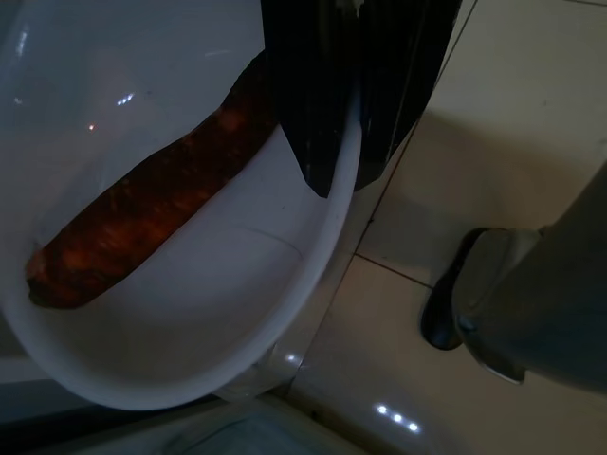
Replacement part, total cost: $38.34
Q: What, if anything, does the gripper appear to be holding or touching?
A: The gripper's black fingers appear to be placed on either side of the white container's rim.
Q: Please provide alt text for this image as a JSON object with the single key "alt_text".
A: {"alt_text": "Black gripper fingers at the rim of a white bowl-like container holding a long reddish-brown object, above a tiled floor"}
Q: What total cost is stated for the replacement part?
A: The stated total cost is $38.34.
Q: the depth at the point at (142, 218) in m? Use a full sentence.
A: The point at (142, 218) appears at a camera distance of 0.110 metres.
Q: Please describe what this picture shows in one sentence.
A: The picture is a dim view of a long reddish-brown object lying in a white bowl-like container, with black gripper fingers at its rim and a light tiled floor beyond.
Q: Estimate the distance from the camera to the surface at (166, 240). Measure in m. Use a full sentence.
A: The photo places the surface at (166, 240) at a depth of 0.128 metres.
